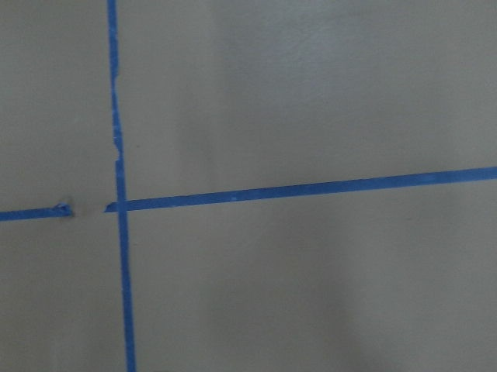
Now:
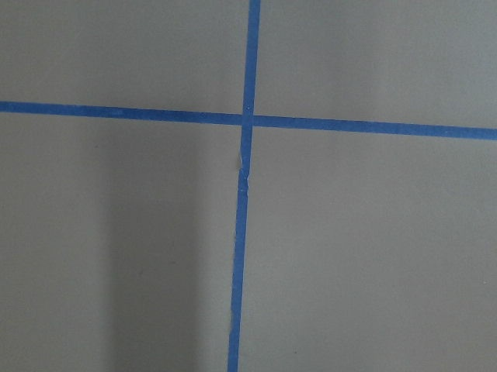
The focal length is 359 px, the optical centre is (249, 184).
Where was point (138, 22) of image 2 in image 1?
[479, 66]
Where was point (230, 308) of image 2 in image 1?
out of view
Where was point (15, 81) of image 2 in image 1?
[345, 156]
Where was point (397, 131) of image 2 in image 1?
out of view
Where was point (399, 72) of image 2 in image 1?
out of view
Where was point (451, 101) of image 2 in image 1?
out of view
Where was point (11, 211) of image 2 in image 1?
[358, 303]
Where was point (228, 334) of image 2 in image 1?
out of view
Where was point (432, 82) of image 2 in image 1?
out of view
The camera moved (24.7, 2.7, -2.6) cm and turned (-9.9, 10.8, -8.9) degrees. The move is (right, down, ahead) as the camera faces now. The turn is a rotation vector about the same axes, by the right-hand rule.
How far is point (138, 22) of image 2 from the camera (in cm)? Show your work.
Match in image 1: (479, 66)
Lens distortion: small
Corrected for the turn = (479, 66) rotated by (9.9, -10.8, 8.9) degrees = (423, 41)
Parallax in x = 423 - 138 = 285 px
Pixels from centre = 423 - 249 = 174 px
Depth = (focal length × move right - pixels from centre × move ahead) / parallax = (359 × 24.7 - 174 × (-2.6)) / 285 = (8867.3 - (-452.4)) / 285 = 9319.7 / 285 = 32.7 cm
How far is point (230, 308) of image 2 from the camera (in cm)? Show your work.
Match in image 1: out of view, so can't triangulate
Estimated depth ≈ 35.0 cm
